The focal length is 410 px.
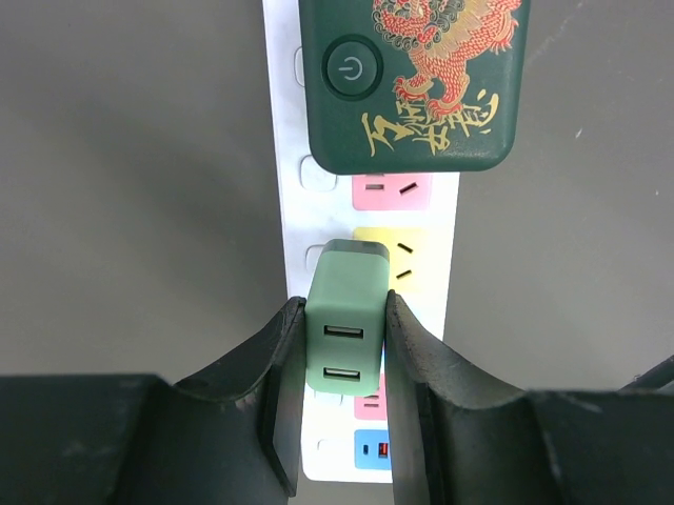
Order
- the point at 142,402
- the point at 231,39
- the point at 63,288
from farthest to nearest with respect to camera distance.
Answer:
the point at 63,288 > the point at 231,39 > the point at 142,402

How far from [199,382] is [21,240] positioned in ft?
0.739

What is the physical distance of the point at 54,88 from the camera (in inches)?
7.69

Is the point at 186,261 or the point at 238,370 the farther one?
the point at 186,261

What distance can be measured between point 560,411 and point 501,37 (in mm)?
95

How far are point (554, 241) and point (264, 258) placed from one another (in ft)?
0.502

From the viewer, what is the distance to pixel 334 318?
125mm

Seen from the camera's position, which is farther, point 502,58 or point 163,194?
point 163,194

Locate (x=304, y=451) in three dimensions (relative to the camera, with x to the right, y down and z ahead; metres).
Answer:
(-0.022, 0.118, 0.244)

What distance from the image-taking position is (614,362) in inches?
9.51

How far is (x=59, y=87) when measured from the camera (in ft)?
0.639

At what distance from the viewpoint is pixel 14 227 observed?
9.02 inches

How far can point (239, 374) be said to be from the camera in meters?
0.080

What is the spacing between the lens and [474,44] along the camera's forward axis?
99 mm

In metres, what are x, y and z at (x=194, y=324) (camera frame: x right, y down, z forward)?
(-0.090, 0.043, 0.248)

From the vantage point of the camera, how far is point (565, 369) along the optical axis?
0.246m

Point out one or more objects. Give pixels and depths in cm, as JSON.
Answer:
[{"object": "dark green cube adapter", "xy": [416, 85], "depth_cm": 10.3}, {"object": "light green plug", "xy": [344, 327], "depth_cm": 12.7}, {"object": "white power strip", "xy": [285, 158], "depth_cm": 17.4}]

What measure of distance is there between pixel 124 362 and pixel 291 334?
0.210 m
